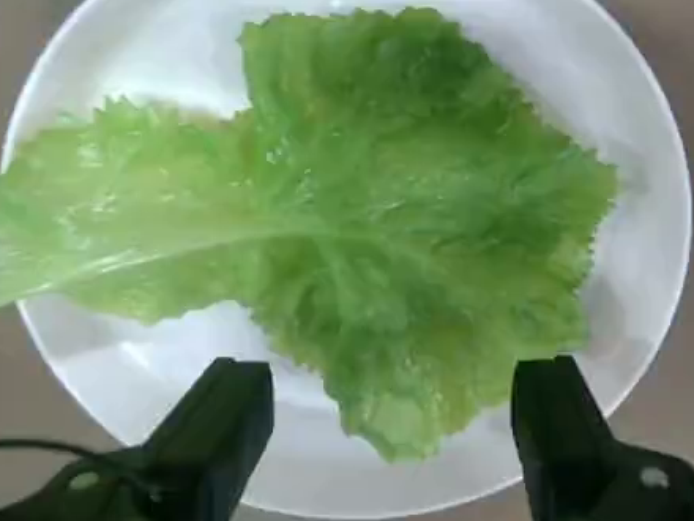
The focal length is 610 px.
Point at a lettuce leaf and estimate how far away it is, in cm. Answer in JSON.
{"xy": [393, 213], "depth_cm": 16.3}
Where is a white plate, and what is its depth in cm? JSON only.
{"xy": [152, 35], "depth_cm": 15.1}
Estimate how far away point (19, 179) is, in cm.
14.7
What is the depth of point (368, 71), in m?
0.16
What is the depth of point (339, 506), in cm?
19.7
